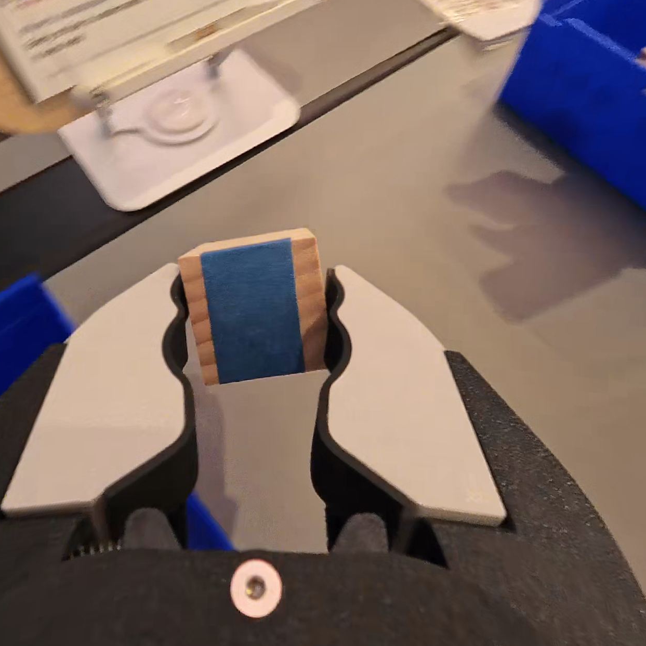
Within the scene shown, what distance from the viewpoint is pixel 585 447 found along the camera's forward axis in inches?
14.05

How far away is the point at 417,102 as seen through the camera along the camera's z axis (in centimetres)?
47.2

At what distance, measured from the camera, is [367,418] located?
0.263 feet

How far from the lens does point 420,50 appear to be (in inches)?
19.87

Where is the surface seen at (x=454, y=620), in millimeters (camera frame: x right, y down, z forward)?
(14, 33, 53)

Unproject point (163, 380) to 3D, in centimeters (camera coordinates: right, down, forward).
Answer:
(-3.3, 1.1, 8.0)

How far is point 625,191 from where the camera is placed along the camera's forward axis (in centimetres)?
45.1

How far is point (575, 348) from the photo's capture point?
0.39 metres

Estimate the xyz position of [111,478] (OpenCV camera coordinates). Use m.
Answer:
(-0.033, 0.024, 0.062)

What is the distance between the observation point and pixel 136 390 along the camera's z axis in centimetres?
7.7

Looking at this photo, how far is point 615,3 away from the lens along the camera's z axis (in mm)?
498

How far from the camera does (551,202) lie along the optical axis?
0.44m

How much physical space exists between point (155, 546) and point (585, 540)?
6.0 centimetres
